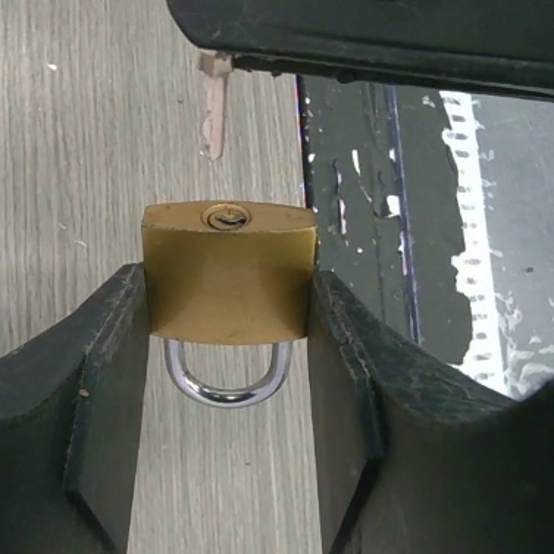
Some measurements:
Question: For my lab report, what is the width of the brass padlock @ [228, 252] (centimetres)? No need to be exact. Just the number.
Answer: 4

Question: What's the depth to the thin key @ [215, 62] (centimetres)? No need to be exact. Just the number.
Answer: 11

Question: If you stretched a string from the thin key @ [215, 62] straight to the brass padlock @ [228, 252], how long would it be (centimetres)? No need to be exact. Just the number.
Answer: 4

Question: Please tell me the depth of the brass padlock @ [228, 252] as seen from the camera. (in centimetres) No need to be exact. Just the number.
Answer: 13

